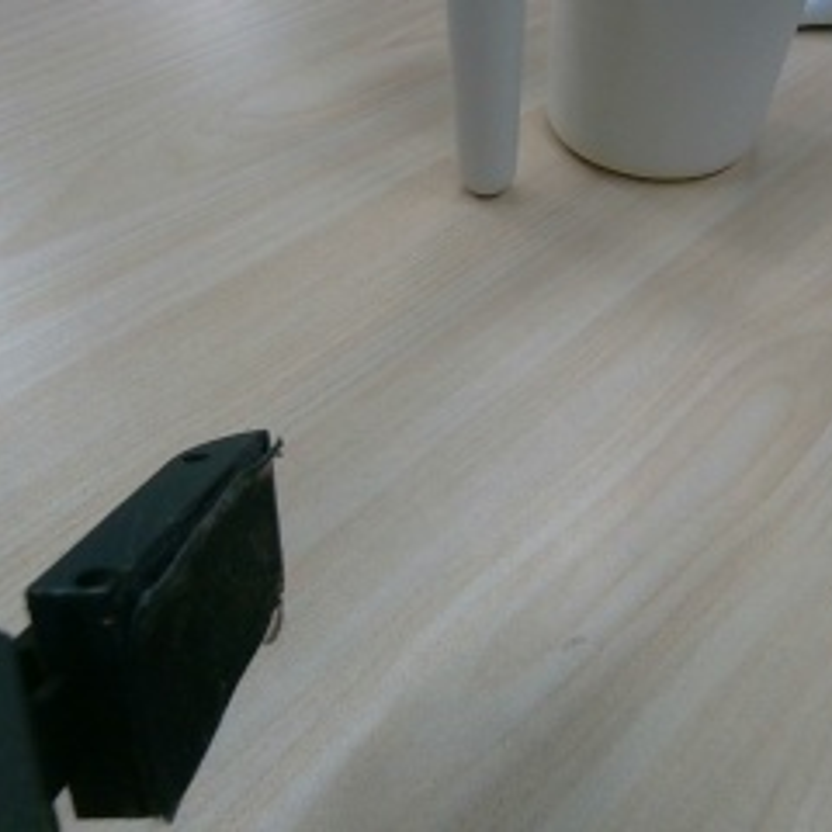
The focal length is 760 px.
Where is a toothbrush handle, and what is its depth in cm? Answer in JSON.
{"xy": [497, 95], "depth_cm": 19.8}
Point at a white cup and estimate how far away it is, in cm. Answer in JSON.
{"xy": [667, 64], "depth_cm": 20.2}
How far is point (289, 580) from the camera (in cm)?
14.7
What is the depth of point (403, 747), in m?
0.129
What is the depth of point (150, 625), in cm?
6.4
